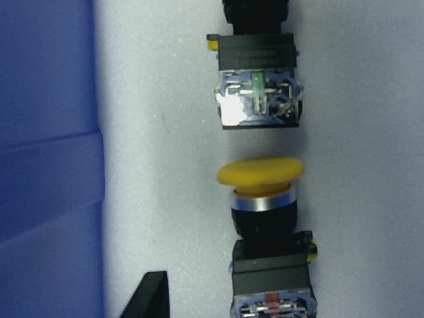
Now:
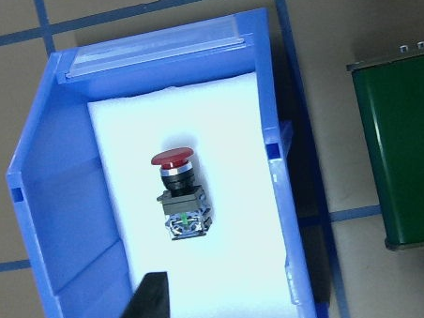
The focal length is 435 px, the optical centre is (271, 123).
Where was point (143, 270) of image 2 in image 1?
[135, 203]
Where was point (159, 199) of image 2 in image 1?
[211, 38]
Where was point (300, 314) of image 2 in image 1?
out of view
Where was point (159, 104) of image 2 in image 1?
out of view
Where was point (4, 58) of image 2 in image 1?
out of view
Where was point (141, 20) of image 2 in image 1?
out of view
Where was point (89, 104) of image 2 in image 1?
out of view
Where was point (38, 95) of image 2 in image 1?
out of view
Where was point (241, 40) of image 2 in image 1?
out of view
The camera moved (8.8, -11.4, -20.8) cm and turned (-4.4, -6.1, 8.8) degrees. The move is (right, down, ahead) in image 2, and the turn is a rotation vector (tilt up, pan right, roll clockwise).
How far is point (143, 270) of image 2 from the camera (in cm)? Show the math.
In image 1: (135, 203)
Lens distortion: small
Without the rotation = (135, 203) rotated by (4.4, 6.1, -8.8) degrees = (196, 183)
Shift in y = 183 − 270 = -87 px
Pixels from centre = 183 − 123 = 60 px
Depth = (focal length × move down − pixels from centre × move ahead) ÷ shift = (435 × (-11.4) − 60 × (-20.8)) ÷ (-87) = (-4959 − (-1248)) ÷ (-87) = -3711 ÷ (-87) = 42.7 cm
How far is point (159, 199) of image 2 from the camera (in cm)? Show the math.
In image 1: (211, 38)
Lens distortion: small
Without the rotation = (211, 38) rotated by (4.4, 6.1, -8.8) degrees = (242, 11)
Shift in y = 11 − 199 = -188 px
Pixels from centre = 11 − 123 = -112 px
Depth = (focal length × move down − pixels from centre × move ahead) ÷ shift = (435 × (-11.4) − (-112) × (-20.8)) ÷ (-188) = (-4959 − 2329.6) ÷ (-188) = -7288.6 ÷ (-188) = 38.8 cm
